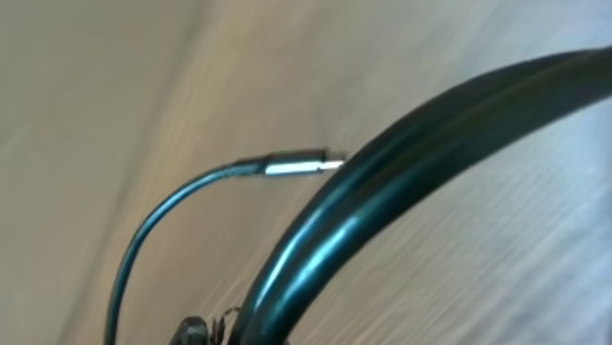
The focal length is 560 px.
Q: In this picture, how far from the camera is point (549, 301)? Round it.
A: About 25 cm from the camera.
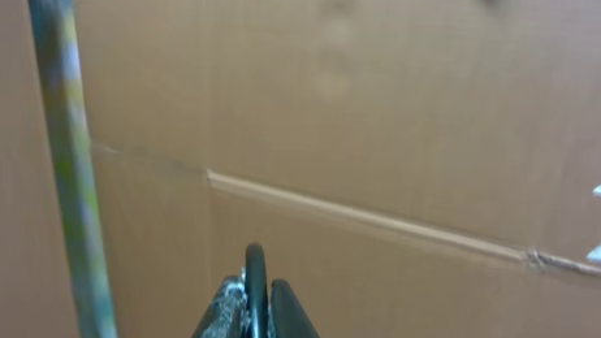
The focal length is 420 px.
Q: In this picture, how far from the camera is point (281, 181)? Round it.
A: About 53 cm from the camera.
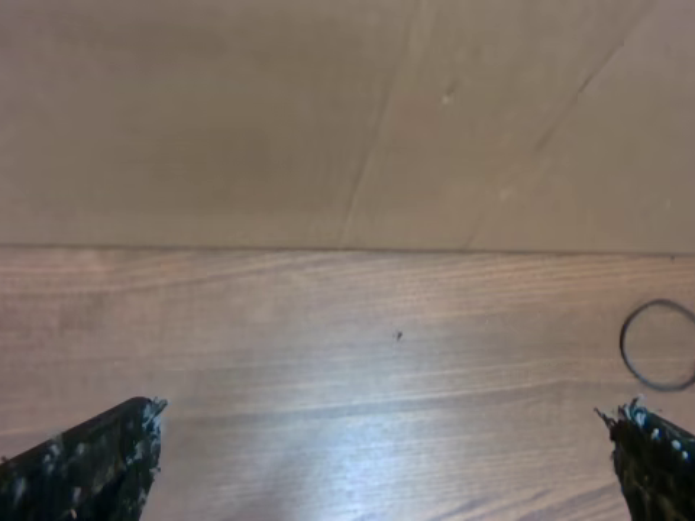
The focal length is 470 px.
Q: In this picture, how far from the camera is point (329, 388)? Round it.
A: About 45 cm from the camera.
